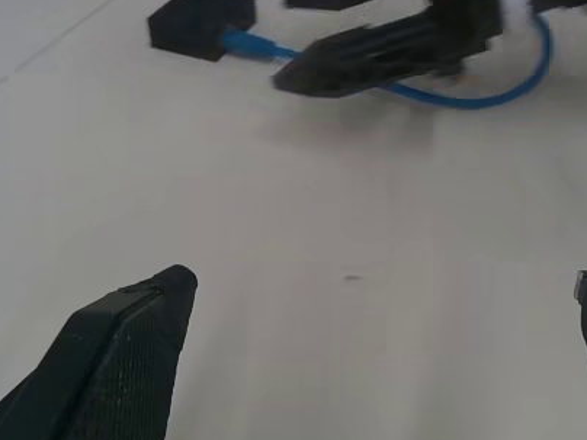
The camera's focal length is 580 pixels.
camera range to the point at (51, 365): 7.0 cm.
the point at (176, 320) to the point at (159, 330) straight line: 0.9 cm.
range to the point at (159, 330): 8.8 cm.
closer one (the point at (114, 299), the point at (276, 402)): The point at (114, 299).
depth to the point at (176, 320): 9.7 cm.
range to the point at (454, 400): 18.9 cm.
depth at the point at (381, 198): 25.7 cm.
